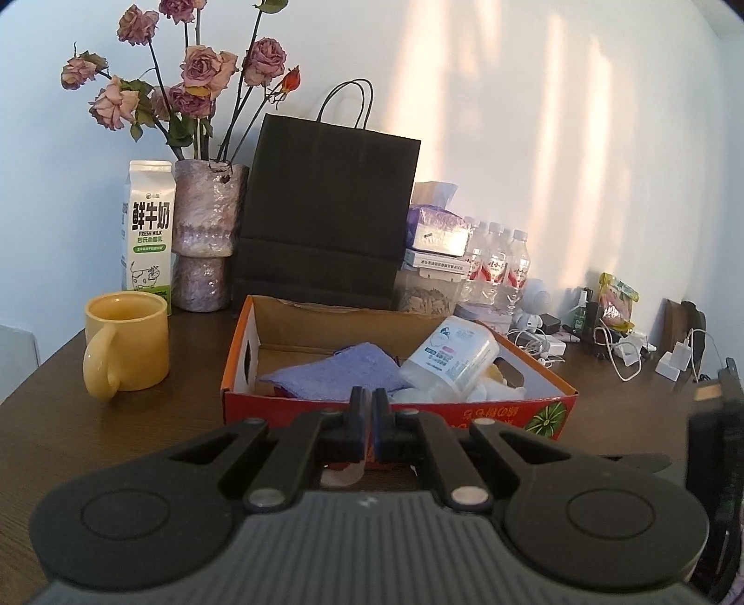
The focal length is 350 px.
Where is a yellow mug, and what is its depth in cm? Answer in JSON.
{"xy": [128, 347], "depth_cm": 26.9}
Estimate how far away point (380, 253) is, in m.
0.550
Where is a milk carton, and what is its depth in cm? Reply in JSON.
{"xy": [148, 233], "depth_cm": 41.4}
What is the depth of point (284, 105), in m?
0.544
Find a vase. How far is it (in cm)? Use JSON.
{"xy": [205, 242], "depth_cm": 47.9}
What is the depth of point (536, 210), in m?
0.715
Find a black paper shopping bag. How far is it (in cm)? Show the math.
Position in the image: (326, 219)
Edge pixels: (241, 210), (405, 234)
Size in the image = √((405 − 241)² + (234 − 210)²) = 166 px
Actual size ≈ 26.1 cm
Distance from the camera = focal length × actual size / size in the image = 350 × 26.1 / 166 = 55.0 cm
